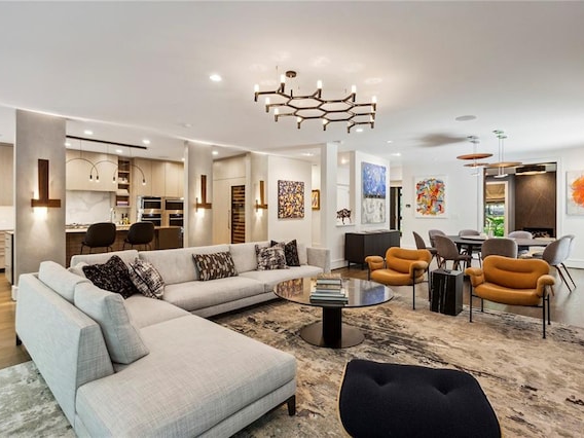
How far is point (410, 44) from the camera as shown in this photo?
106 inches

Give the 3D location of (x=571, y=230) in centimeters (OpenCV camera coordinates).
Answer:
(648, 27, 726)

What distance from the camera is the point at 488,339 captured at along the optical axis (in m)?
3.14

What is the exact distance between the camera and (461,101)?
13.3 feet

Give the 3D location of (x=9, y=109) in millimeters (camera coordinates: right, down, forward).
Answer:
(-3920, -1523, 4563)

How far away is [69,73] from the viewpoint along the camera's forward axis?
11.0ft

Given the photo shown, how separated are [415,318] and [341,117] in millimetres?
3033

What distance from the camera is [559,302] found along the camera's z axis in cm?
443

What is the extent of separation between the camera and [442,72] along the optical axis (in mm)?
3220

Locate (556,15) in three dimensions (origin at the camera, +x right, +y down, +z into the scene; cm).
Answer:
(190, -145, 224)

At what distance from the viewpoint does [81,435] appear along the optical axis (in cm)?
165

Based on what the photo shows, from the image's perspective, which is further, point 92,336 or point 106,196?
point 106,196

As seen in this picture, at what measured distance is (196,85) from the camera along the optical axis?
365 cm

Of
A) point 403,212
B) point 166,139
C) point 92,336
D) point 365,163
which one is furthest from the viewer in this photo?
point 403,212

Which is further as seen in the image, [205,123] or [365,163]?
[365,163]

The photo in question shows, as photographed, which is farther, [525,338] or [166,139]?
[166,139]

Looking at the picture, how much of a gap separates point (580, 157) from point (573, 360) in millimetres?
6624

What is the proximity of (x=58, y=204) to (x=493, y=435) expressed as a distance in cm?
570

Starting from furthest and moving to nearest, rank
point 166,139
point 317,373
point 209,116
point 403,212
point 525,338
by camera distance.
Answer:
point 403,212, point 166,139, point 209,116, point 525,338, point 317,373

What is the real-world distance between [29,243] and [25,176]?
37.4 inches

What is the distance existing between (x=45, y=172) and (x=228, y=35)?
382 cm

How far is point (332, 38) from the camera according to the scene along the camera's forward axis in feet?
8.58

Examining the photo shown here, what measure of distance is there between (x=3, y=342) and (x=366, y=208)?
22.4 feet
